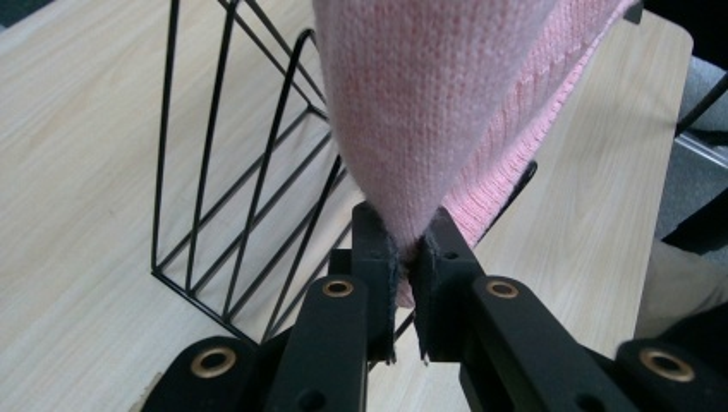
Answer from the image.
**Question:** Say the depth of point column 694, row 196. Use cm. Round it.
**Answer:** Point column 694, row 196 sits about 119cm away.

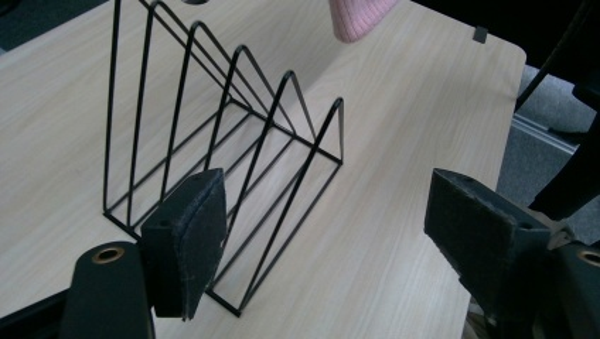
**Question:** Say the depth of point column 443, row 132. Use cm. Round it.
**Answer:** Point column 443, row 132 sits about 40cm away.

